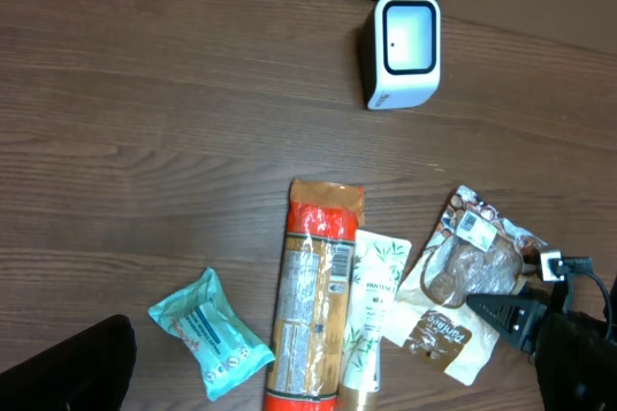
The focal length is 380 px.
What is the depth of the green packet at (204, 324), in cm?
42.5
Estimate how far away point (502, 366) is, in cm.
52.8
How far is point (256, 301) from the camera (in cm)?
45.7
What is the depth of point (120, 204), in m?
0.432
